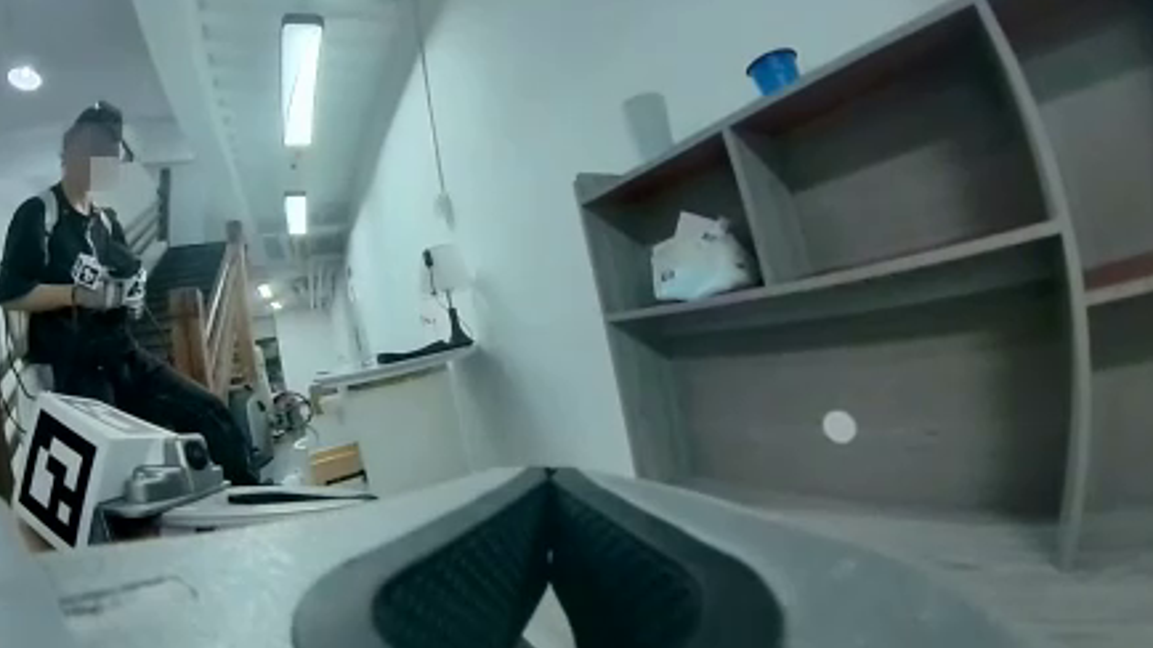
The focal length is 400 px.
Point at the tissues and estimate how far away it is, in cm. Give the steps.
Position in the image: (700, 256)
Endpoints: (651, 268), (737, 242)
Apparent size = sqrt((737 - 651)^2 + (268 - 242)^2) = 90 px
True size: about 13.8 cm
Distance = focal length * true size / apparent size = 400 * 13.8 / 90 = 61.3 cm
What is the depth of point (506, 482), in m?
0.103
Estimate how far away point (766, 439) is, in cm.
58.1
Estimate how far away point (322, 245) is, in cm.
396.2
